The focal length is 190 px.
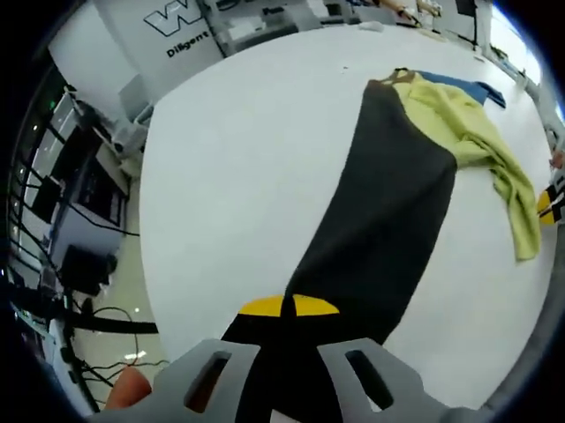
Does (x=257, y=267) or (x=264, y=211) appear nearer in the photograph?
(x=257, y=267)

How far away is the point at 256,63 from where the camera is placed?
42.0 cm

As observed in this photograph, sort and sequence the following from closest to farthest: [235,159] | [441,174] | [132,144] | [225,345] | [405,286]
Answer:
[225,345], [405,286], [441,174], [235,159], [132,144]

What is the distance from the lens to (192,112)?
35.5 cm

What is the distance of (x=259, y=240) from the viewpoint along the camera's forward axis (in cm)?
17.5

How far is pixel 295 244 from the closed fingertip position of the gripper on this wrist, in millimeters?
47

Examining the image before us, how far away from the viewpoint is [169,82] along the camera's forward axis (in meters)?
1.50

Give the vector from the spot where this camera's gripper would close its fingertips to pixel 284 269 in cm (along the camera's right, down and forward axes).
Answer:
(0.1, 0.0, 3.3)

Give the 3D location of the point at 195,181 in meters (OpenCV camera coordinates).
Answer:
(-0.125, -0.040, 0.234)

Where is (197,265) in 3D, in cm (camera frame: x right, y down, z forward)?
(-9.5, 5.8, 17.8)

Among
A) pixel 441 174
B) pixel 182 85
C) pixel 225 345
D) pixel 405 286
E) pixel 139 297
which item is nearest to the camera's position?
pixel 225 345

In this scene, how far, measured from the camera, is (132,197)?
154.7 cm

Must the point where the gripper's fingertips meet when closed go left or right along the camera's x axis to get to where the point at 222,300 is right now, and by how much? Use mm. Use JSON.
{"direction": "left", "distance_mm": 58}

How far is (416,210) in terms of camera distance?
0.466ft

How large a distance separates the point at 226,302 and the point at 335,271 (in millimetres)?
103

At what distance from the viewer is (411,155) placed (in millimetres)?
166

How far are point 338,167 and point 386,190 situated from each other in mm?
57

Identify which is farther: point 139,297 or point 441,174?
point 139,297

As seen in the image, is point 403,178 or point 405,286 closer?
point 405,286

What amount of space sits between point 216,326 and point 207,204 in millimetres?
137

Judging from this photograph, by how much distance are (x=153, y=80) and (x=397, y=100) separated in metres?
2.46

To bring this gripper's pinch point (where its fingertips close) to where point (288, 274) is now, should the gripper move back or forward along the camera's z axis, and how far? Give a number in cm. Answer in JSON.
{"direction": "forward", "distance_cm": 3.0}

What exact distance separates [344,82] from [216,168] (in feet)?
0.88

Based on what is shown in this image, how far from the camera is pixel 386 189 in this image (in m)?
0.16

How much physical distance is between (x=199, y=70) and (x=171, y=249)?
242.7cm

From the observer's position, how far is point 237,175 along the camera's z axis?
0.22 meters

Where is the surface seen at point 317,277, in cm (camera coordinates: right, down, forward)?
(2.5, 5.3, 14.4)
